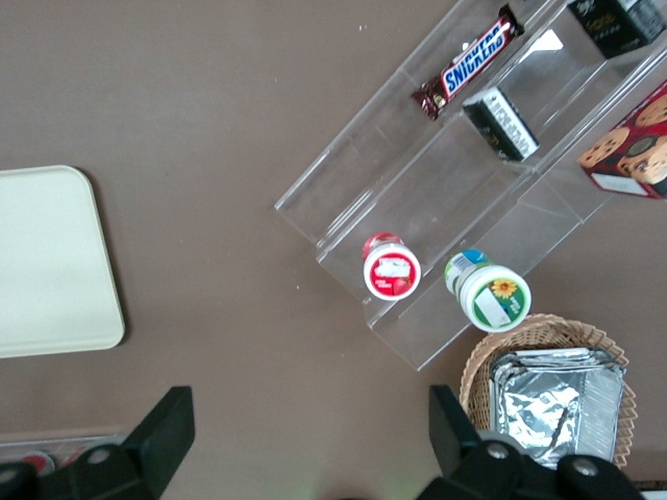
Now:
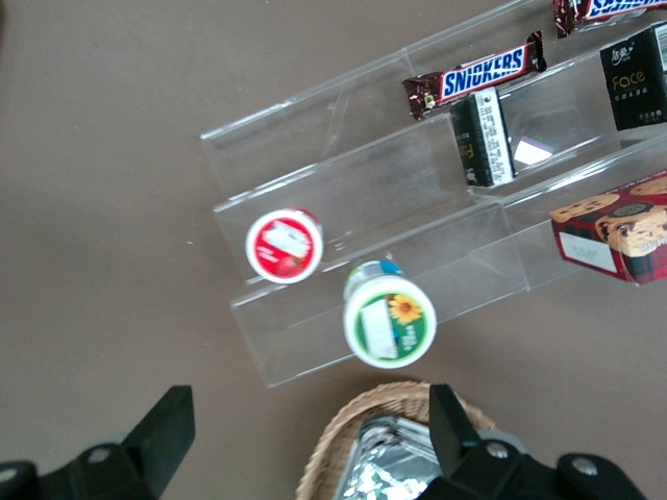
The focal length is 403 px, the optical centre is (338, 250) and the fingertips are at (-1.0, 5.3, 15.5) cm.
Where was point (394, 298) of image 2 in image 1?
[493, 284]
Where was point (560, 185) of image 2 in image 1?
[577, 135]
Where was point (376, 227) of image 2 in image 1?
[443, 222]
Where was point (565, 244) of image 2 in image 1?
[599, 181]
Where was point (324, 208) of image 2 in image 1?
[397, 225]
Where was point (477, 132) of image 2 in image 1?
[496, 126]
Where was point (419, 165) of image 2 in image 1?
[456, 160]
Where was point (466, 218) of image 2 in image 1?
[513, 190]
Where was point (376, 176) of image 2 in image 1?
[426, 184]
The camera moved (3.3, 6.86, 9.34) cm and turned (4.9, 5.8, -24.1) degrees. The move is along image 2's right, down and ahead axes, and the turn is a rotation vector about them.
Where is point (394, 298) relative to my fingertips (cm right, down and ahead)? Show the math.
Same point in image 1: (493, 284)
Lens distortion: small
Corrected for the turn = (493, 284) rotated by (-4.9, -5.8, 24.1) degrees = (417, 368)
Disparity in y = 368 - 298 = 70 px
Pixels from centre = 368 - 250 = 118 px
Depth = (focal length * move down - pixels from centre * move ahead) / disparity = (403 * 6.86 - 118 * 9.34) / 70 = (2764.58 - 1102.12) / 70 = 1662.46 / 70 = 23.7 cm
Right of the camera = (x - centre x) * depth / focal length = (394 - 338) * 23.7 / 403 = 3.3 cm
Down from the camera = (y - centre y) * depth / focal length = (298 - 250) * 23.7 / 403 = 2.8 cm
Offset = (right, down, depth) - fingertips = (3.3, 2.8, 23.7) - (-1.0, 5.3, 15.5) = (4.3, -2.5, 8.2) cm
Is that point where the fingertips would close? no
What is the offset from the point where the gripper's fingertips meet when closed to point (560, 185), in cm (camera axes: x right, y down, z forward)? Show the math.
Same point in image 1: (577, 135)
Lens distortion: small
Corrected for the turn = (577, 135) rotated by (-4.9, -5.8, 24.1) degrees = (541, 267)
Disparity in y = 267 - 185 = 82 px
Pixels from centre = 267 - 250 = 17 px
Depth = (focal length * move down - pixels from centre * move ahead) / disparity = (403 * 6.86 - 17 * 9.34) / 82 = (2764.58 - 158.78) / 82 = 2605.8 / 82 = 31.8 cm
Right of the camera ≈ 17.7 cm
Down from the camera ≈ -5.2 cm
Offset = (right, down, depth) - fingertips = (17.7, -5.2, 31.8) - (-1.0, 5.3, 15.5) = (18.7, -10.5, 16.3) cm
Is that point where the fingertips would close? no
